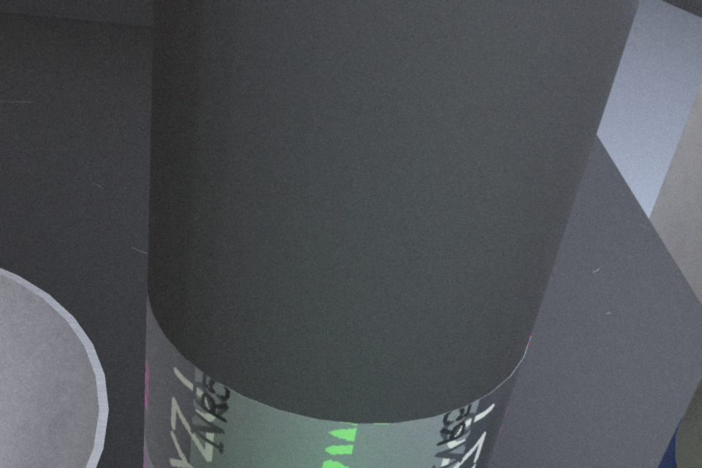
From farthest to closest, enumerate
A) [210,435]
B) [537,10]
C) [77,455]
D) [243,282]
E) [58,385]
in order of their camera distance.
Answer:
[58,385] → [77,455] → [210,435] → [243,282] → [537,10]

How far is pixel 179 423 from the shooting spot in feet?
0.641

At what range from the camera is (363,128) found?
141 millimetres

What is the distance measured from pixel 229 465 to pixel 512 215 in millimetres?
80

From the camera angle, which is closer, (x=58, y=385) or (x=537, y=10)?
(x=537, y=10)

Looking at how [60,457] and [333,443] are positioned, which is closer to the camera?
[333,443]

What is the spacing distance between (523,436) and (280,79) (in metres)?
0.293

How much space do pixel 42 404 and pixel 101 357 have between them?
0.067m

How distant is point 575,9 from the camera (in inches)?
5.57

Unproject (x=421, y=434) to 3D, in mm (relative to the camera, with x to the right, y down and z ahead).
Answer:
(14, 40, 182)

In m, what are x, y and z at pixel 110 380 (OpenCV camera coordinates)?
(-0.102, 0.062, 0.391)

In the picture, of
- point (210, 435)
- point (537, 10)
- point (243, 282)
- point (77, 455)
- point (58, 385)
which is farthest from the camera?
point (58, 385)

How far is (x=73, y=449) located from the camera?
1.019 feet

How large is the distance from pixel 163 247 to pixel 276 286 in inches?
1.21

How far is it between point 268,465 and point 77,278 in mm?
284

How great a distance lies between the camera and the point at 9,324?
1.151 ft

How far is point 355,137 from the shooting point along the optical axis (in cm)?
14.2

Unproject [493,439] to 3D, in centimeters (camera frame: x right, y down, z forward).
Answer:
(3.2, 4.6, 20.9)

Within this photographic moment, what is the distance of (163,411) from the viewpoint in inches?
7.90

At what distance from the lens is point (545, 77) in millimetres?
143

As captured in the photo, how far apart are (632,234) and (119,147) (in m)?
0.310

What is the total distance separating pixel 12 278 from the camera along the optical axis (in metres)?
0.349

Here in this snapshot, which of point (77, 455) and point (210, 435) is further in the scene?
point (77, 455)
